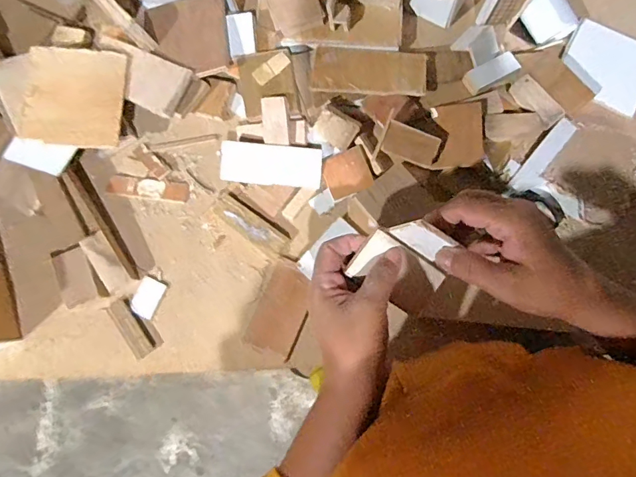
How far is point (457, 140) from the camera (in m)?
0.47
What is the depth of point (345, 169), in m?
0.48
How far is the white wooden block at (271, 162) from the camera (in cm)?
48.7
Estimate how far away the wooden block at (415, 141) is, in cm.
47.3
